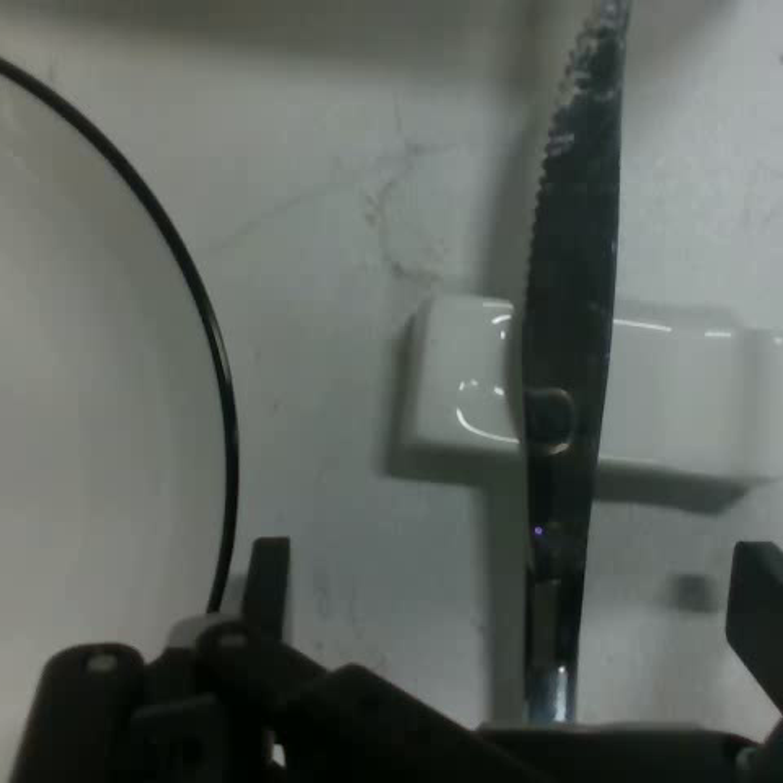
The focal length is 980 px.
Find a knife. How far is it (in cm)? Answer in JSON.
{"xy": [570, 302], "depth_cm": 18.3}
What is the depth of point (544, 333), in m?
0.184
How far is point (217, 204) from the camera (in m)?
0.206
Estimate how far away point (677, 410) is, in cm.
18.7
